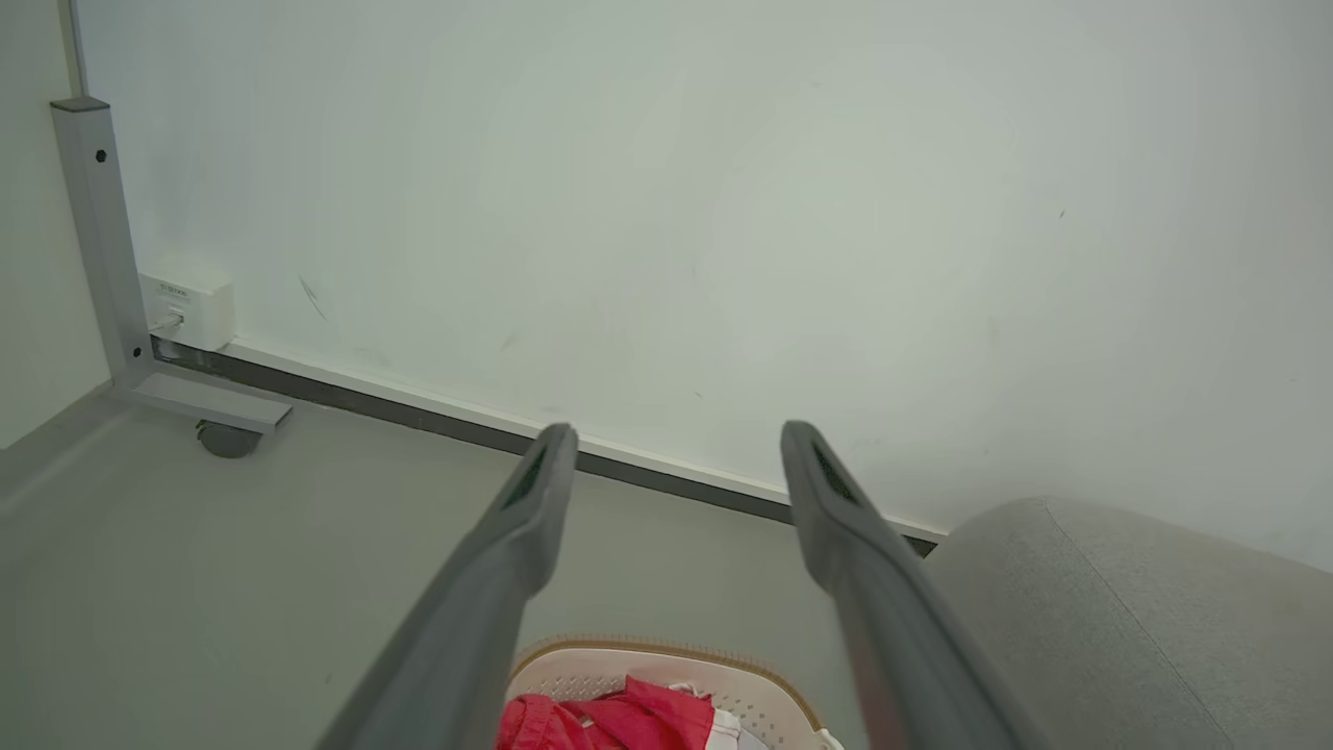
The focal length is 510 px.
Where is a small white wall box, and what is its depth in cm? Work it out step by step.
Pixel: (187, 293)
Opposite edges: (187, 268), (187, 345)
Span in the image = 345 - 268 = 77 px
Real span ≈ 10.1 cm
Distance = focal length × real span / span in the image = 510 × 10.1 / 77 = 66.9 cm
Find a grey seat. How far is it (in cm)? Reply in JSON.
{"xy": [1150, 628], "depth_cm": 43.1}
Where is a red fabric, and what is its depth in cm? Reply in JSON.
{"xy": [650, 717], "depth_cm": 42.8}
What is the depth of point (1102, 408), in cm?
77.9
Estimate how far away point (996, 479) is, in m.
0.858
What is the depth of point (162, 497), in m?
0.560
